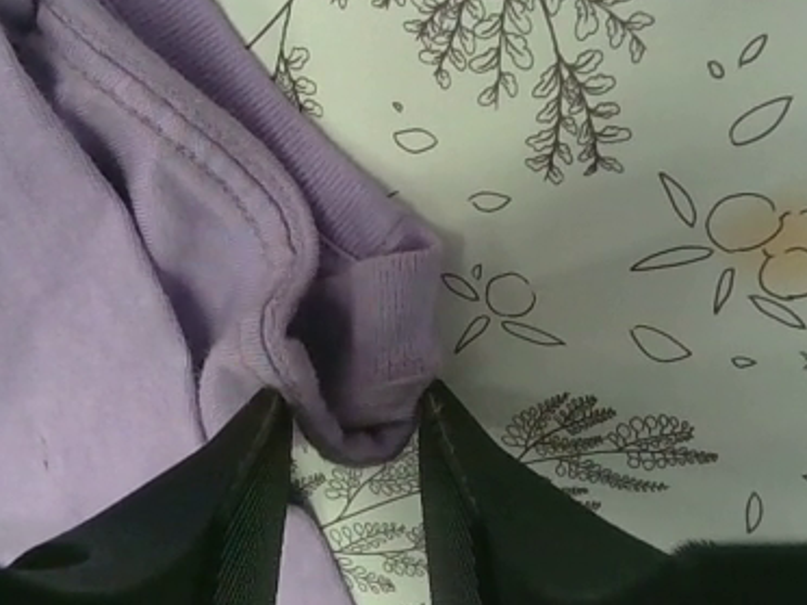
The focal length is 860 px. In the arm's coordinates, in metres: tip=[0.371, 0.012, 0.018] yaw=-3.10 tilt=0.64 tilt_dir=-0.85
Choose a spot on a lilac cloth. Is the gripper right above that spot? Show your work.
Lilac cloth: at (53, 256)
Going straight down, the gripper lands at: (353, 398)
Gap right in the image ≈ -0.064 m
Gap up in the image ≈ 0.018 m
Image right, in the arm's axes = (cos(yaw), sin(yaw)) = (cos(-3.10), sin(-3.10)) = (-0.999, -0.042)
Image up, in the arm's axes = (-sin(yaw), cos(yaw)) = (0.042, -0.999)
Move = gap right × image right + gap up × image up = -0.064 × (-0.999, -0.042) + 0.018 × (0.042, -0.999) = (0.065, -0.015) m
Goal = tip + move = (0.371, 0.012) + (0.065, -0.015) = (0.436, -0.003) m
Distance to move = √(0.065² + (-0.015)²) = 0.067 m
Lined up (within 0.02 m)? 0.067 ≥ 0.02, so no
